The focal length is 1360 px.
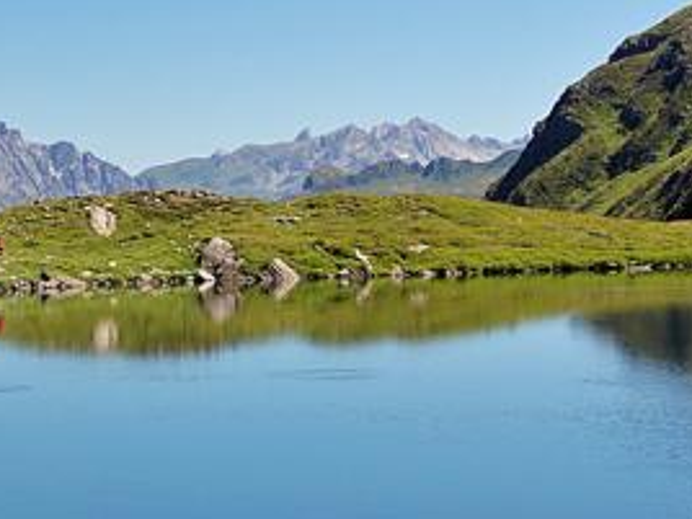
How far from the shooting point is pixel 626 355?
7961cm

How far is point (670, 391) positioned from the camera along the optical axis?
2556 inches

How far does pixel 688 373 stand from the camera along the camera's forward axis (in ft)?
233

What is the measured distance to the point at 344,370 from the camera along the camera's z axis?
245ft

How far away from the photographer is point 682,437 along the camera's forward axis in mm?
52825
